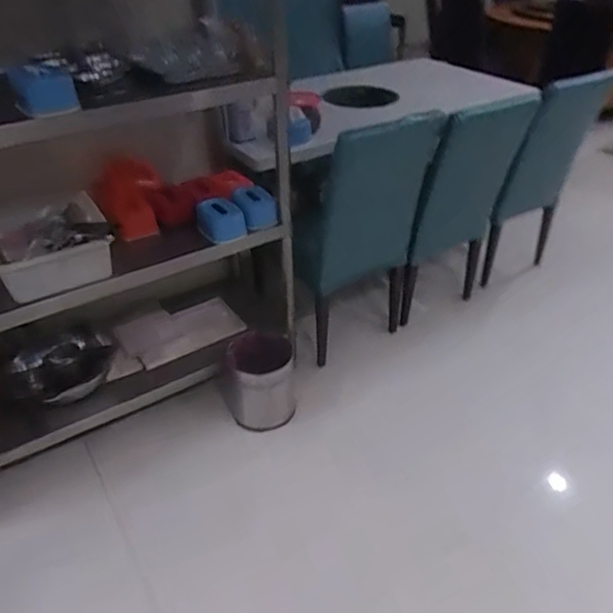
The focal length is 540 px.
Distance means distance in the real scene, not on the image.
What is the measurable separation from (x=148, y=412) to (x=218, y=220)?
0.630 m

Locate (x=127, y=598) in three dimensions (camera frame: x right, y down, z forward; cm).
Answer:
(-47.0, 76.4, 142.5)

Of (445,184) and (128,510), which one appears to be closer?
(128,510)

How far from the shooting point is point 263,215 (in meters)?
1.509

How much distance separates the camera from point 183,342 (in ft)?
5.602

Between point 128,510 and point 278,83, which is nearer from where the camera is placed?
point 278,83

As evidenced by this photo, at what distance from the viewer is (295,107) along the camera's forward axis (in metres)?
1.711

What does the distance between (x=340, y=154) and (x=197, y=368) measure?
781mm

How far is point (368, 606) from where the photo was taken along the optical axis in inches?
57.54

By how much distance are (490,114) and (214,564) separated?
1.518m

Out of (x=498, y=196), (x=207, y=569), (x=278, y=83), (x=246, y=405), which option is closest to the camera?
(x=278, y=83)

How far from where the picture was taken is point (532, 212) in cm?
206.7

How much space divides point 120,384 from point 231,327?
39.7 centimetres

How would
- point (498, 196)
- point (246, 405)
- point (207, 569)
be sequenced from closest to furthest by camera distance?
point (207, 569) → point (246, 405) → point (498, 196)

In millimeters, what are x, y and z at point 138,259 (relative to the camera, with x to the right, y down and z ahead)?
(-410, -115, 1327)

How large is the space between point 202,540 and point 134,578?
0.661ft

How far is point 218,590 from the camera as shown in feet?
4.841

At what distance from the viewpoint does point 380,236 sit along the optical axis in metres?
1.838

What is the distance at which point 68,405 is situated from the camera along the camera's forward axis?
4.926ft

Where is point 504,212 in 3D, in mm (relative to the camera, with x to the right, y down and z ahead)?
(732, -346, 2006)

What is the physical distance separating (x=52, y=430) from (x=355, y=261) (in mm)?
1068

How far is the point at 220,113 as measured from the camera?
4.931 ft

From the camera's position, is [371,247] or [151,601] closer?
[151,601]
